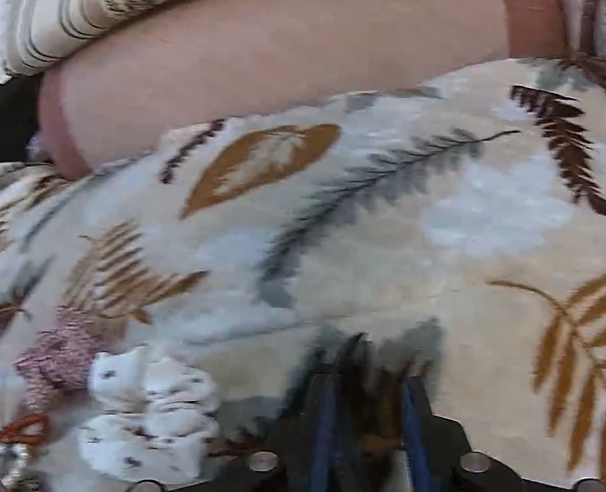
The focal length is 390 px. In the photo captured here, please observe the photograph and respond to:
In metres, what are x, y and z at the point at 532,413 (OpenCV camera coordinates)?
(0.106, 0.078, 0.146)

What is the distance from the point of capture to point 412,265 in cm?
22.9

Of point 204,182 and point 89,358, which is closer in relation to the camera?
point 89,358

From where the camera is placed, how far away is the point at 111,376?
7.36 inches

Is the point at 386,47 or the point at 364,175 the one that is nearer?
the point at 364,175

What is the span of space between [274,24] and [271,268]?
32.9 cm

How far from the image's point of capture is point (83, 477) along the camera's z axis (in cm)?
18.7

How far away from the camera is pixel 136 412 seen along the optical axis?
7.54 inches

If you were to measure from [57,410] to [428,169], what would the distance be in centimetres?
34.0

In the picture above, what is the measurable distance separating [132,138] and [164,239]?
0.280m

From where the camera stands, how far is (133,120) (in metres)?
0.499

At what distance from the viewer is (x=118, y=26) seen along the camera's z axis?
0.435m

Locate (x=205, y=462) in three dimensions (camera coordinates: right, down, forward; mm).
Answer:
(-56, 112, 180)

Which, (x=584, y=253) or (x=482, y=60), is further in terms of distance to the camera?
(x=482, y=60)

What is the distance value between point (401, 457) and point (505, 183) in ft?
0.668

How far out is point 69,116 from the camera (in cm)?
49.8

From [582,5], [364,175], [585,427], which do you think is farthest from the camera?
[582,5]

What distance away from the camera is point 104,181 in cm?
46.0

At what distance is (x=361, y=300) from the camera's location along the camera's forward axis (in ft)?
0.733

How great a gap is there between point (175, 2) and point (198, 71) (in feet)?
0.349

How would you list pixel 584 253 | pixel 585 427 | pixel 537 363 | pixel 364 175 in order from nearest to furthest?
pixel 585 427
pixel 537 363
pixel 584 253
pixel 364 175

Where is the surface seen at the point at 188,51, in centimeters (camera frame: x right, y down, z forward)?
(-15.6, -25.3, 44.6)

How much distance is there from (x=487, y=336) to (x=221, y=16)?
46.2 cm
